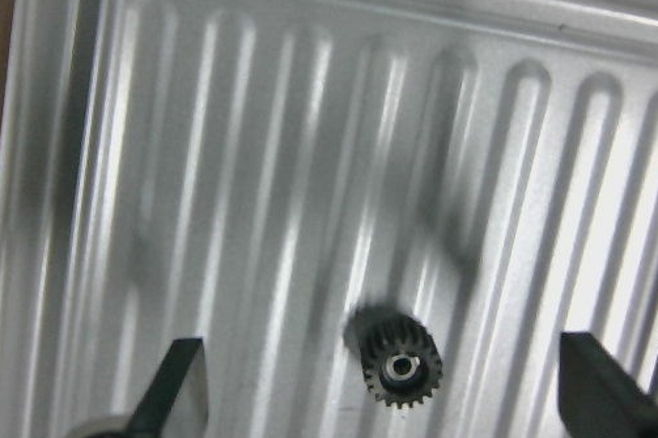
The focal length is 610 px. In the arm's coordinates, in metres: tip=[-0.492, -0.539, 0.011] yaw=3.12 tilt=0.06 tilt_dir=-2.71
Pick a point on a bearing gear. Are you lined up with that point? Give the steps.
Bearing gear: at (399, 354)
Spot straight below the gripper: (376, 344)
Gap right in the image ~ 0.006 m
Gap up in the image ~ -0.003 m
Image right, in the arm's axes = (cos(yaw), sin(yaw)) = (cos(3.12), sin(3.12)) = (-1.000, 0.022)
Image up, in the arm's axes = (-sin(yaw), cos(yaw)) = (-0.022, -1.000)
Move = gap right * image right + gap up * image up = 0.006 * (-1.000, 0.022) + (-0.003) * (-0.022, -1.000) = (-0.006, 0.003) m
New position = tip + move = (-0.492, -0.539) + (-0.006, 0.003) = (-0.498, -0.536) m
Length of the move = sqrt((-0.006)**2 + 0.003**2) = 0.007 m
Lined up (within 0.02 m)? 0.007 < 0.02, so yes
